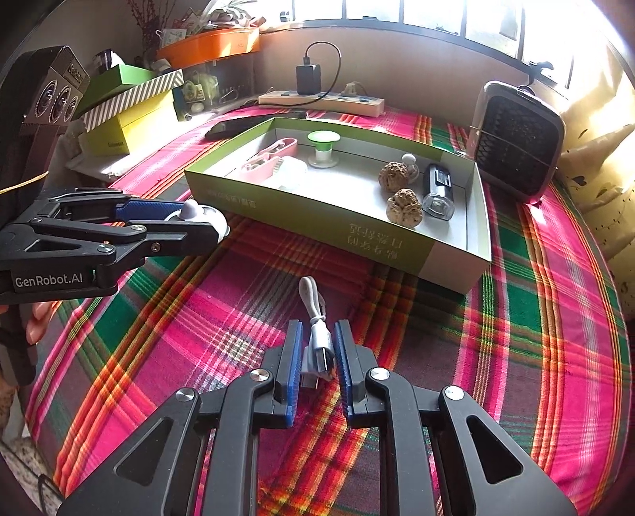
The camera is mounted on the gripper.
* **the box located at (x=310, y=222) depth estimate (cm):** 16
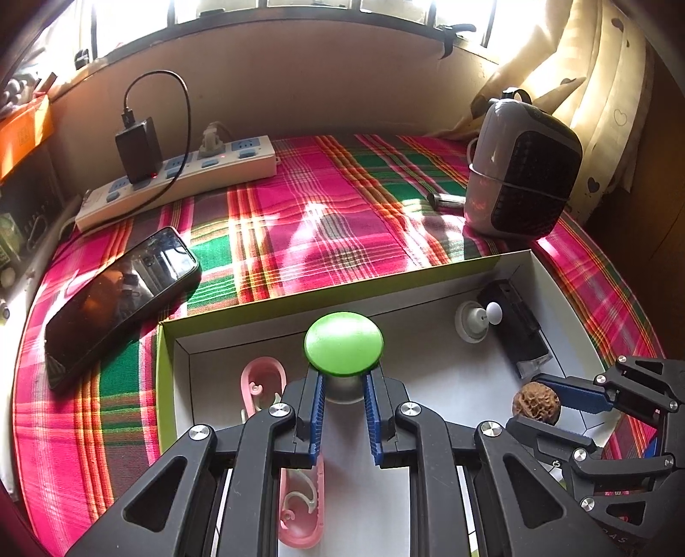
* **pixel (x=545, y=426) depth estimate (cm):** 9
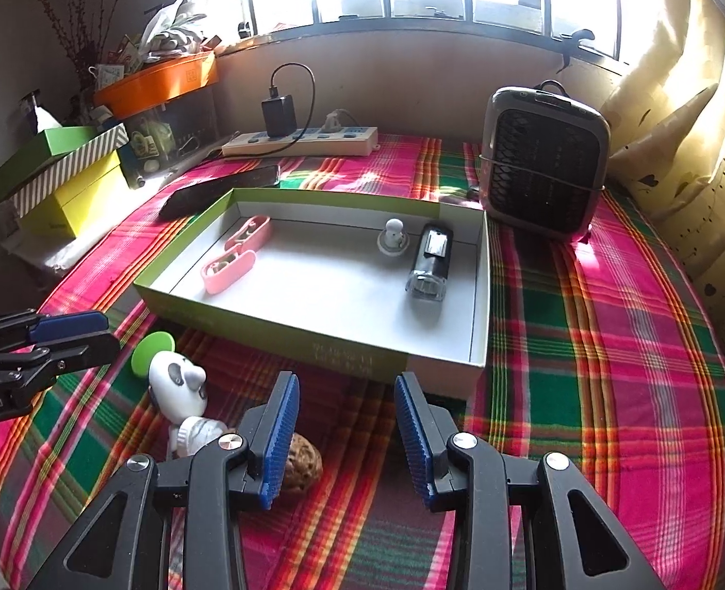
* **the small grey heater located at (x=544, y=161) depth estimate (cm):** 22
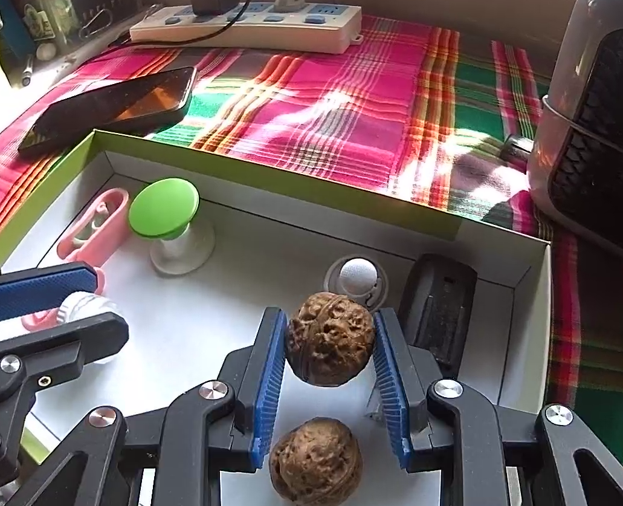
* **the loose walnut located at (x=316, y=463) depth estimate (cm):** 9
